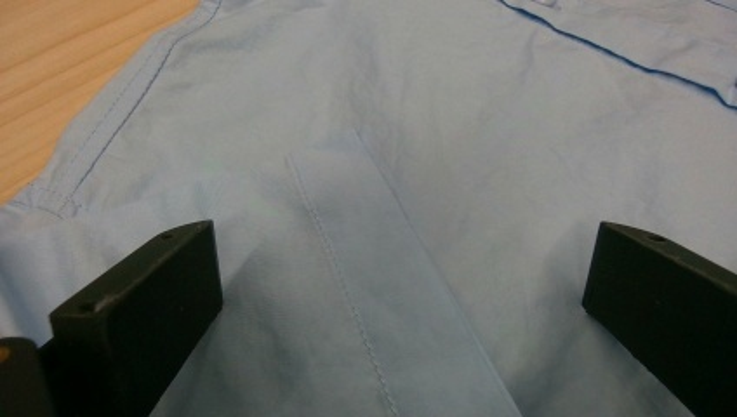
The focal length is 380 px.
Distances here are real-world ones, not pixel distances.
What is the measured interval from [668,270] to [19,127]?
18.0 centimetres

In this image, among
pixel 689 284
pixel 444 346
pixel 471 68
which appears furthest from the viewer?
pixel 471 68

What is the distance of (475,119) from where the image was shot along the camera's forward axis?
0.111 metres

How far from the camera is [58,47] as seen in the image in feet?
0.457

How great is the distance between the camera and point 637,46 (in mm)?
131

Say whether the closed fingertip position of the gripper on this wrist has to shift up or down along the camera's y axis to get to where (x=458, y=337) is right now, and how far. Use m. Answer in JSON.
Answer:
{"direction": "down", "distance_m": 0.022}

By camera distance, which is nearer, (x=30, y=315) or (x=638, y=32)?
(x=30, y=315)

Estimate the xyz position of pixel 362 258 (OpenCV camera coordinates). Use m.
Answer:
(-0.001, 0.012, 0.093)

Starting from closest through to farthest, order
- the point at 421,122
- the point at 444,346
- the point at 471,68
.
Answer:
the point at 444,346 → the point at 421,122 → the point at 471,68

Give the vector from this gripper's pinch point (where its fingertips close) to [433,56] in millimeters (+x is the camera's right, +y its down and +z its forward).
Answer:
(14, -62, 22)

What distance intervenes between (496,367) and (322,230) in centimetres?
5.1

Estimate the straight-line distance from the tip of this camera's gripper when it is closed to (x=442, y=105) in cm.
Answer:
4.1

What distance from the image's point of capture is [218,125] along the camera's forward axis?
109 mm

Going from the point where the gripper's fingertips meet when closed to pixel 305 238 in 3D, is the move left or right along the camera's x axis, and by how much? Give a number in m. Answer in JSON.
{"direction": "left", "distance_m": 0.025}

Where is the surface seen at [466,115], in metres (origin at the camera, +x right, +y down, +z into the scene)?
(0.029, -0.028, 0.112)

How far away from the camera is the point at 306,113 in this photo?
0.112 m

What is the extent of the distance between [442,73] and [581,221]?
2.69 inches

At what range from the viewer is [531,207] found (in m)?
0.097

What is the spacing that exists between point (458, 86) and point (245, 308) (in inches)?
3.84

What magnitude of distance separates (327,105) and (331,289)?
0.186 feet

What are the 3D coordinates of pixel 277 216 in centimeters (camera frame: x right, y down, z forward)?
(-2.3, 0.2, 9.6)

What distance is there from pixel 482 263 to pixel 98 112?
0.430 ft

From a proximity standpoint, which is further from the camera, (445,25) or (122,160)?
(445,25)

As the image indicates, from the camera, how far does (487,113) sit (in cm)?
11.2

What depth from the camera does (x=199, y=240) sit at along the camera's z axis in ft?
0.249

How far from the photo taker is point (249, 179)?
3.96 inches

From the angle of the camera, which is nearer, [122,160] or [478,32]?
[122,160]
